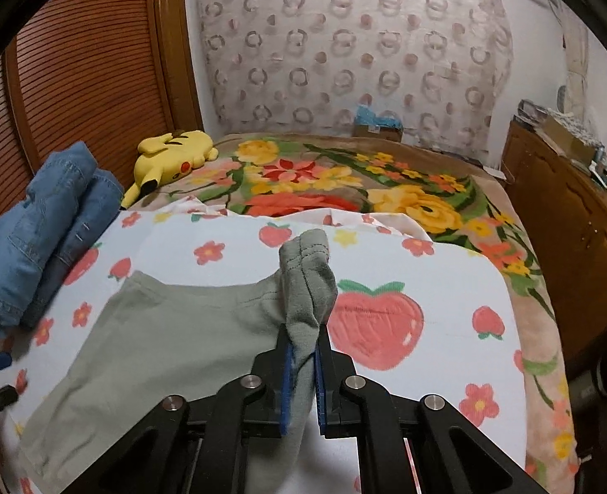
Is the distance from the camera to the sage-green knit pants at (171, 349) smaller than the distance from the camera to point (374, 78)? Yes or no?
Yes
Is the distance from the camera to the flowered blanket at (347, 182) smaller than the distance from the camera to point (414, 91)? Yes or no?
Yes
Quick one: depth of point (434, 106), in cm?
143.0 cm
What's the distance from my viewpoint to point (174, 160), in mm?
883 mm
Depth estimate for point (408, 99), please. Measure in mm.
1474 mm
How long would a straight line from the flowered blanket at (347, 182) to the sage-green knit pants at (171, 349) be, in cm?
86.9 cm
